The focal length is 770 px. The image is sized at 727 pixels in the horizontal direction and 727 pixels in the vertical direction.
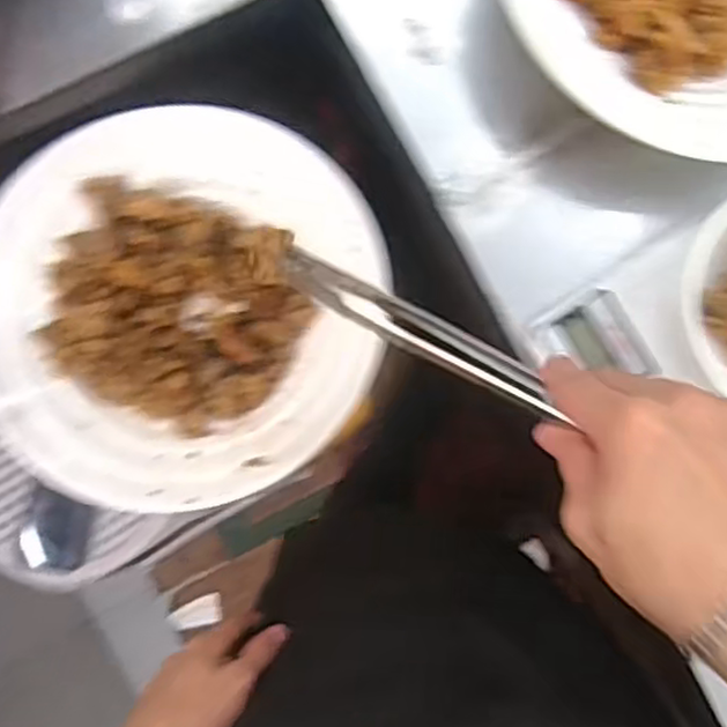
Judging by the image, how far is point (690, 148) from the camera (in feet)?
1.465

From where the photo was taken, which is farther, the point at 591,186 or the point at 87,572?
the point at 87,572

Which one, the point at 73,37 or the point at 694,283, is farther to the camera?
the point at 73,37

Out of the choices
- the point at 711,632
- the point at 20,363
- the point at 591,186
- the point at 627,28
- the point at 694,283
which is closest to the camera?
the point at 711,632

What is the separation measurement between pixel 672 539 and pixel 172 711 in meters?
0.368

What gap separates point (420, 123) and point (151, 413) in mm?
312

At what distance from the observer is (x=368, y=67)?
0.522 metres

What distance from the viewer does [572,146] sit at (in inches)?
20.42

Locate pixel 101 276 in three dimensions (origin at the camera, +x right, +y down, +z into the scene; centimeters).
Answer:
(-19.1, -6.8, 62.7)

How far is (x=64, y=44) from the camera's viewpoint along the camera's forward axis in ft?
1.804

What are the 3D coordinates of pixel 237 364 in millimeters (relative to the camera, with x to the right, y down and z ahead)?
(-93, -1, 639)

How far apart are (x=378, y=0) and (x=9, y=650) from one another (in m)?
1.388

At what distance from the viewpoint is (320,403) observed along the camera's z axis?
1.978 feet

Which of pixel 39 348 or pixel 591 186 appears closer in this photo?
pixel 591 186

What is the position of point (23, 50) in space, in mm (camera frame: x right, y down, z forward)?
(-215, -206, 538)

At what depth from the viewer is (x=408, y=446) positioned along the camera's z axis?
1.050 metres

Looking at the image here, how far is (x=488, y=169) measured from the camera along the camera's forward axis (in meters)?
0.527

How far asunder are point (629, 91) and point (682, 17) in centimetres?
7.3

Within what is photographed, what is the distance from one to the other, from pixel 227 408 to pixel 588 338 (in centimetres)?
28.7

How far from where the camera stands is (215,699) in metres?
0.535

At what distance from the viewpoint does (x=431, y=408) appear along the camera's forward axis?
1047 millimetres

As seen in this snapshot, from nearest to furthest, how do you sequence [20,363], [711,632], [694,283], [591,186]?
[711,632] < [694,283] < [591,186] < [20,363]

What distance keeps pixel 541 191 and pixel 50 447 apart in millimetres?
395
